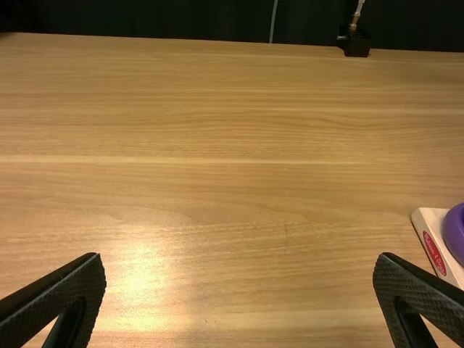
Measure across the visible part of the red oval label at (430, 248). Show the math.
Real span: about 3.9 cm
Edge pixels: (422, 231), (445, 276)
Apparent span = sqrt((445 - 422)^2 + (276 - 231)^2) = 51 px
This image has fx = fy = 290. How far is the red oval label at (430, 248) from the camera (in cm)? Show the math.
Distance from the camera = focal length * real span / apparent span = 290 * 3.9 / 51 = 22.2 cm
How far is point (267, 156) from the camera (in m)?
0.320
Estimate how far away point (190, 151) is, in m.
0.319
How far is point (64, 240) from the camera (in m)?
0.230
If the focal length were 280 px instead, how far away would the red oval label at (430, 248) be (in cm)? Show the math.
Distance from the camera = focal length * real span / apparent span = 280 * 3.9 / 51 = 21.4 cm
